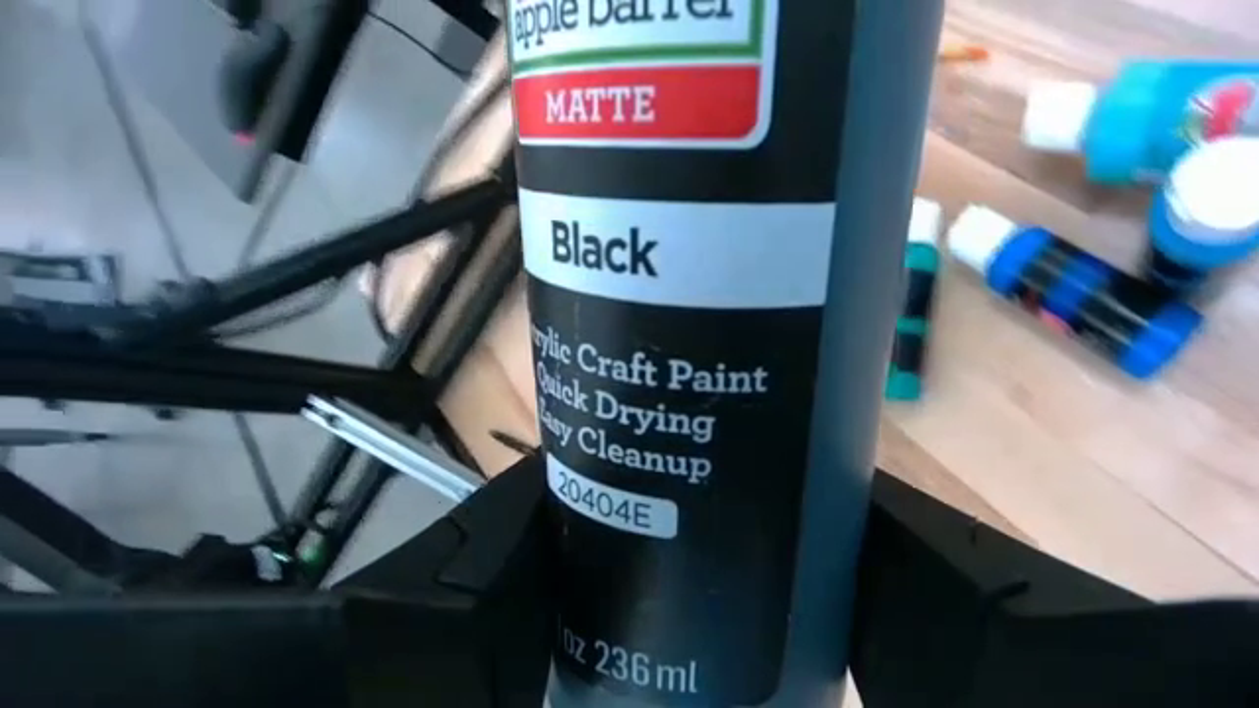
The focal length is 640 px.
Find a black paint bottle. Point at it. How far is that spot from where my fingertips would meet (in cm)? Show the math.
Where the fingertips would meet: pixel (692, 466), depth ≈ 10.9 cm
Black paint bottle: pixel (722, 115), depth ≈ 5.4 cm
Forward = object depth − fingertip depth = 5.4 − 10.9 = -5.5 cm
Right of the fingertips ≈ -0.3 cm
Down from the fingertips ≈ -3.9 cm
Total distance = √(forward² + right² + down²) = √((-5.5)² + (-0.3)² + (-3.9)²) = 6.7 cm
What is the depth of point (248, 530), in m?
2.298
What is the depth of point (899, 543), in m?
0.074
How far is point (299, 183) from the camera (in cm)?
228.4
